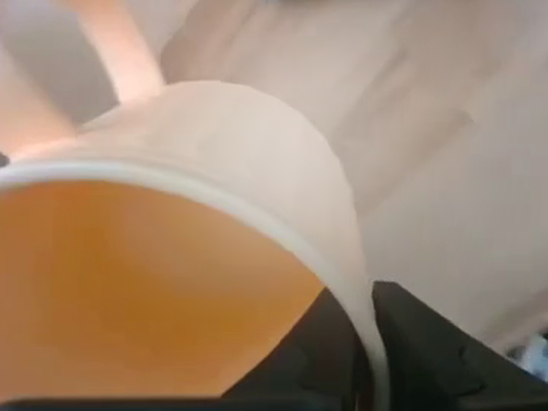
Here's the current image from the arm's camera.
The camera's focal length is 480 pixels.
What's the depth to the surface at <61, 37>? 18.0 centimeters
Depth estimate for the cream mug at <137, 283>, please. 14.7 centimeters
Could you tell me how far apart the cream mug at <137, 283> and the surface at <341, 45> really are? 10.8 centimeters
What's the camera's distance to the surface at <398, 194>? 20.8 centimeters
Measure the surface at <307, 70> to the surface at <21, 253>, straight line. 11.4 centimeters
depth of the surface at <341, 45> 17.5 centimeters
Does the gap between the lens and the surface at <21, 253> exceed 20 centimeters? nope
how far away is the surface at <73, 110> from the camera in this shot 19.4 centimeters
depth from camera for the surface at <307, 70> 18.1 centimeters
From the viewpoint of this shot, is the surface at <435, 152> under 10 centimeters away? nope
